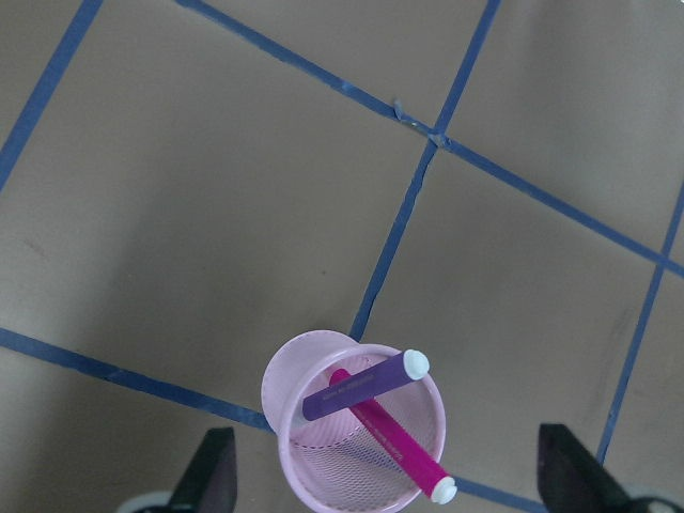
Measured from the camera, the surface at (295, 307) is 34.4 centimeters away.
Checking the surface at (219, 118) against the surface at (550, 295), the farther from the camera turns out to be the surface at (550, 295).
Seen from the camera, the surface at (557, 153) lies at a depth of 41.2 centimeters.
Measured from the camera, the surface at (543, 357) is 40.4 centimeters away.
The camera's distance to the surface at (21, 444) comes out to 29.4 centimeters.
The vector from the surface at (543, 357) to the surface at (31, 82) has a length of 41.2 centimeters.
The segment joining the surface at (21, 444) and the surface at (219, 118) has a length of 23.5 centimeters.
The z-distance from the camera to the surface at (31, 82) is 30.0 centimeters.
